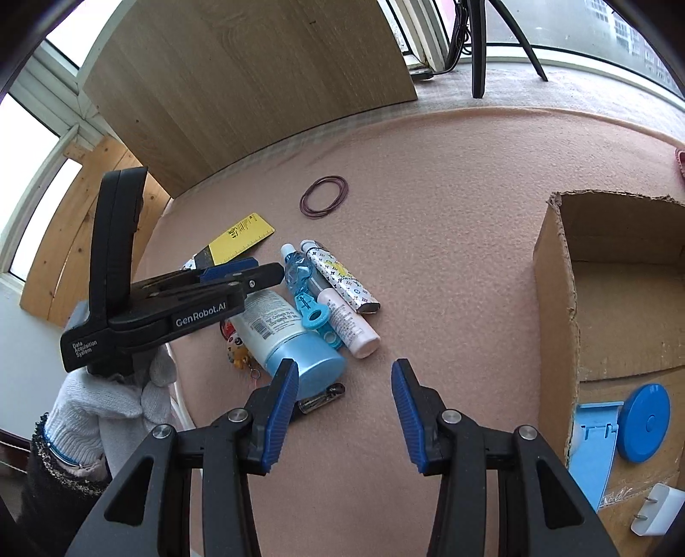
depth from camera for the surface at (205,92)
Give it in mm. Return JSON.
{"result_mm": 273}

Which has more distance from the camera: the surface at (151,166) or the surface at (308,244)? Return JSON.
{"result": "surface at (151,166)"}

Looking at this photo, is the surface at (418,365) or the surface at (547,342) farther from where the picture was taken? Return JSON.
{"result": "surface at (418,365)"}

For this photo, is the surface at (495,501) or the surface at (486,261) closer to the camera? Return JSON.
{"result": "surface at (495,501)"}

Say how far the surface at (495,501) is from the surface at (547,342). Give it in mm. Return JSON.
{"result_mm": 99}

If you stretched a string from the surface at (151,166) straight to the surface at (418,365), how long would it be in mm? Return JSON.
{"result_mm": 619}

